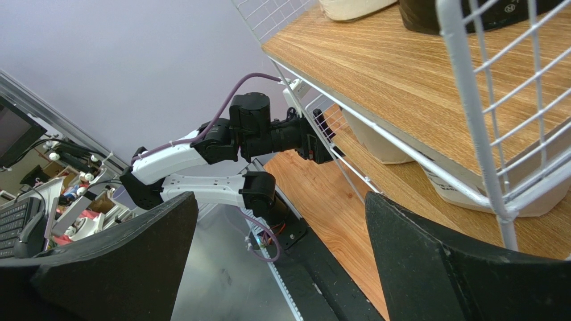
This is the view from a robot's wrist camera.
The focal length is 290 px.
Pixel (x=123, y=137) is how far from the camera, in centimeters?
79.7 centimeters.
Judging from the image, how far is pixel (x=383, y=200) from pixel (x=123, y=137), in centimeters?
83.6 centimeters.
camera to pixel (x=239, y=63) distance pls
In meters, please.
0.826 meters.
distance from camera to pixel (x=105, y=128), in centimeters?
77.2 centimeters.
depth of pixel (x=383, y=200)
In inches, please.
4.7 inches.
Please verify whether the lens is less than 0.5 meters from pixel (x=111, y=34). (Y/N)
N.
